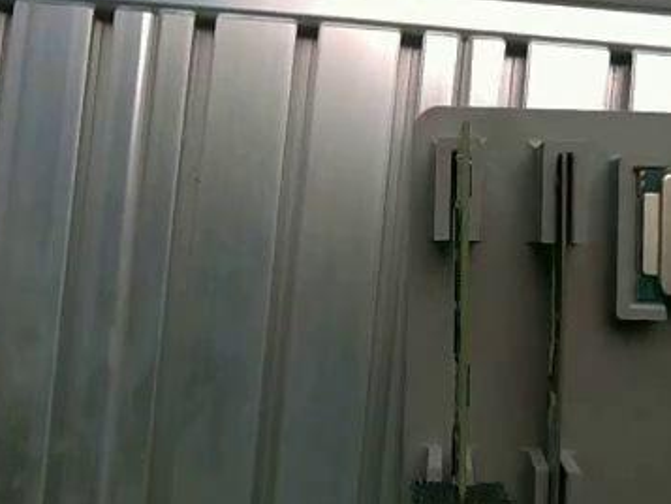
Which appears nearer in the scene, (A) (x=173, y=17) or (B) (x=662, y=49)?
(B) (x=662, y=49)

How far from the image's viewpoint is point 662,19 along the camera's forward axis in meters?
0.27

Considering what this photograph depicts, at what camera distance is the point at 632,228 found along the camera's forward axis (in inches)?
9.78

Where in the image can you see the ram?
(465, 305)

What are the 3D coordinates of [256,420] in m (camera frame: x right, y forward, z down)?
(-0.029, 0.285, 0.063)

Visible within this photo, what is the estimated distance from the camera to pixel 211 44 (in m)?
0.29

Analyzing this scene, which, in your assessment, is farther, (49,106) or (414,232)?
(49,106)

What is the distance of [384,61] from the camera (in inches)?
10.98

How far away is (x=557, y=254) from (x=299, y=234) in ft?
0.32

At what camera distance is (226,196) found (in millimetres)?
287

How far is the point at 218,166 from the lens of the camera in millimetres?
288

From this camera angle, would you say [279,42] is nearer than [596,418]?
No

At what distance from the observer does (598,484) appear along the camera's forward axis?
259mm

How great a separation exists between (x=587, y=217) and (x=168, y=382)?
16.8 cm

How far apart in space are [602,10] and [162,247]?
0.625 ft

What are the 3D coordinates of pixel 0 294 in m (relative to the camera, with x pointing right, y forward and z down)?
(-0.126, 0.298, 0.016)

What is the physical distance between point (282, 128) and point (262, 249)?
4.6cm

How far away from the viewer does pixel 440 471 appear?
0.26 metres
